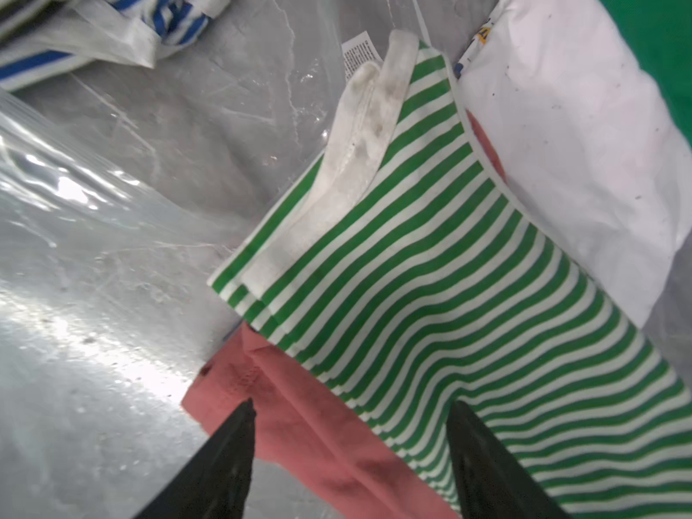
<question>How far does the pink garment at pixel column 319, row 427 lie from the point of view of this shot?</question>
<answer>approx. 14.2 centimeters</answer>
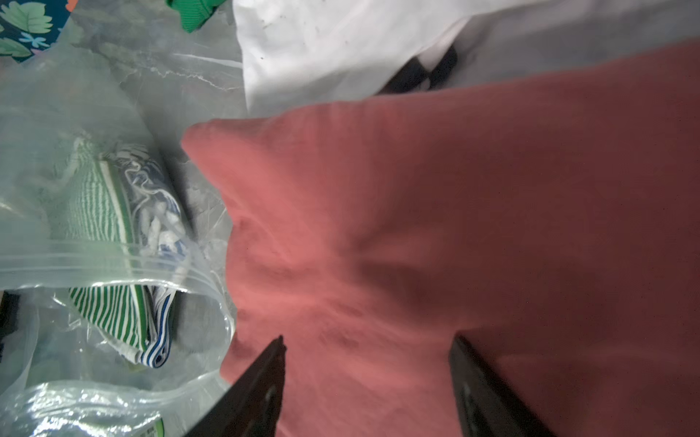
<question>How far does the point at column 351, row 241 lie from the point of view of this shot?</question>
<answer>approx. 10.5 centimeters</answer>
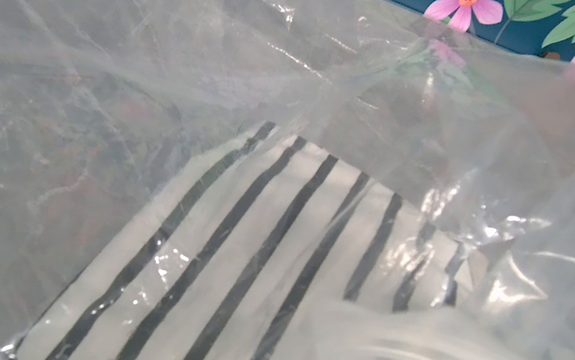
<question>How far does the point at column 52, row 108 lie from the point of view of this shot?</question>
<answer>approx. 20.0 centimeters</answer>
